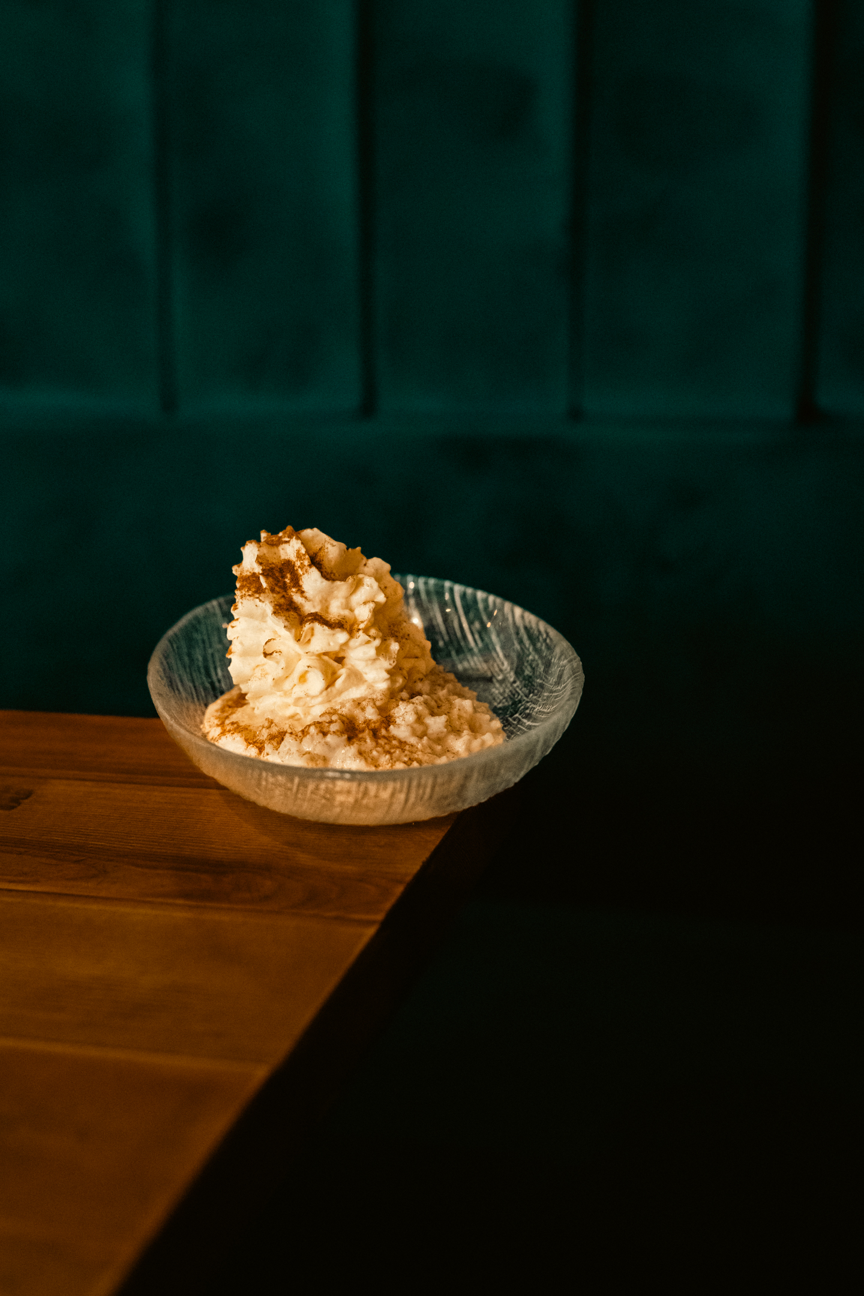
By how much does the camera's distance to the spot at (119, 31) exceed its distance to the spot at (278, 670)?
Approximately 189mm

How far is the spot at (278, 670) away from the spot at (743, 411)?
Approximately 300mm

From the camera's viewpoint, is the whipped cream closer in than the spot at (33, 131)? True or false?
True

